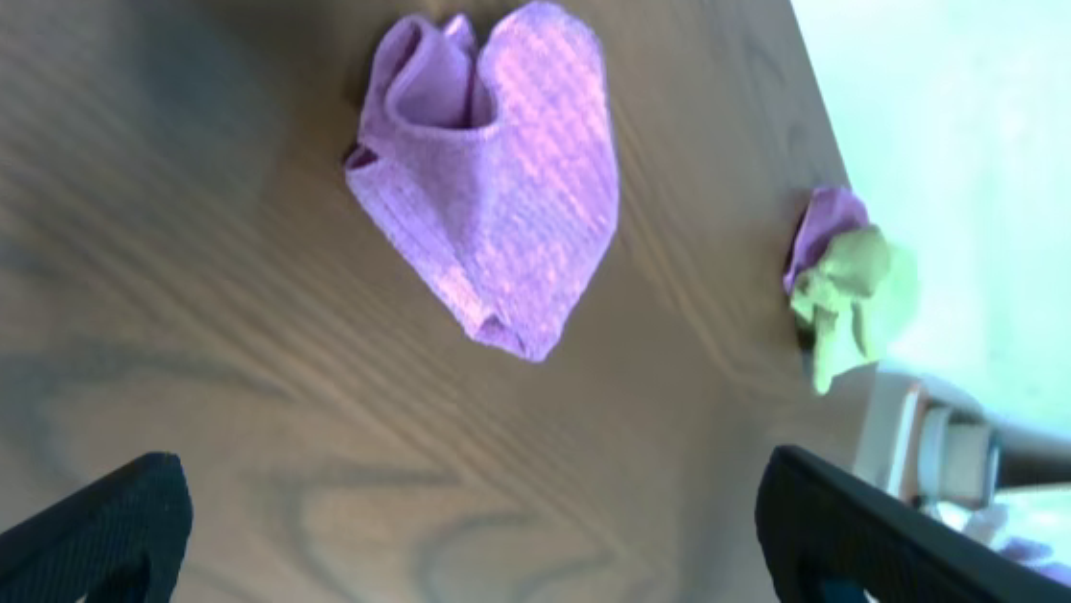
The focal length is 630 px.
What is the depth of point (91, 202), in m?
0.20
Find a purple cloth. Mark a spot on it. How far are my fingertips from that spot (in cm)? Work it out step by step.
Where the fingertips would meet: pixel (456, 480), depth ~ 9.5 cm
Purple cloth: pixel (480, 164), depth ~ 22.3 cm
Forward = object depth - fingertip depth = 22.3 - 9.5 = 12.8 cm
Right of the fingertips ~ 0.8 cm
Down from the fingertips ~ -6.8 cm
Straight-line distance = sqrt(forward**2 + right**2 + down**2) = sqrt(12.8**2 + 0.8**2 + (-6.8)**2) = 14.5 cm
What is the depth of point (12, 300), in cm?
18.7
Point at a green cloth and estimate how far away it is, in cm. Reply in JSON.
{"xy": [855, 292], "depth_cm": 60.4}
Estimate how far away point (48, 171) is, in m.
0.19
